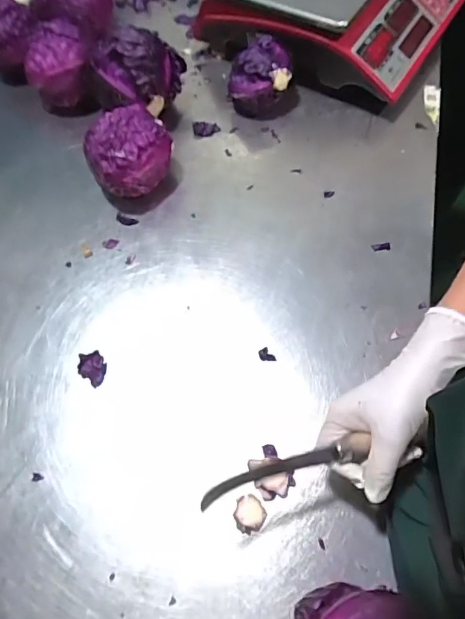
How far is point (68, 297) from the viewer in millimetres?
514

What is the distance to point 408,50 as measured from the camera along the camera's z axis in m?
0.607

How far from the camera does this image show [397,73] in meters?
0.591

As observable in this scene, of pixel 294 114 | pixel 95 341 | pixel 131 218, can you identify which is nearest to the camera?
pixel 95 341

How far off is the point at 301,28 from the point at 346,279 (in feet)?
1.028

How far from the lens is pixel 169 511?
0.421 meters

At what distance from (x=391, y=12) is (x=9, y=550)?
78.1 centimetres

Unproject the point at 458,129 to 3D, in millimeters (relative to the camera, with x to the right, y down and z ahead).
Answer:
(502, -400, 996)

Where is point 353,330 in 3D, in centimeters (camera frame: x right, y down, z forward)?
(13.1, 2.3, 48.5)

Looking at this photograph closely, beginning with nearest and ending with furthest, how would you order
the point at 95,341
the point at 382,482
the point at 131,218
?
the point at 382,482, the point at 95,341, the point at 131,218

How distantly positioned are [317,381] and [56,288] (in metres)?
0.313

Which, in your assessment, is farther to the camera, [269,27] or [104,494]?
[269,27]

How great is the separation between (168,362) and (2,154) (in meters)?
0.377

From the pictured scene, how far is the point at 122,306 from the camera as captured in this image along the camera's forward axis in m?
0.509

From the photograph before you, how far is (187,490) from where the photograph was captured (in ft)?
1.398

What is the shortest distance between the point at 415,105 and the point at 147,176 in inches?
15.33

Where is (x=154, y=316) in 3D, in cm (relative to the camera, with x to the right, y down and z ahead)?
(-8.7, 0.8, 50.1)

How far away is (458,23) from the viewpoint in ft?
2.474

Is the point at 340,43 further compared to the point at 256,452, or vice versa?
the point at 340,43

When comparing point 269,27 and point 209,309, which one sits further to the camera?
point 269,27

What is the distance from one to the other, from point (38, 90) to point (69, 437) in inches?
18.27

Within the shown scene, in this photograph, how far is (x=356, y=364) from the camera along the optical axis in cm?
47.1

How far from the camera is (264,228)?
1.791 ft
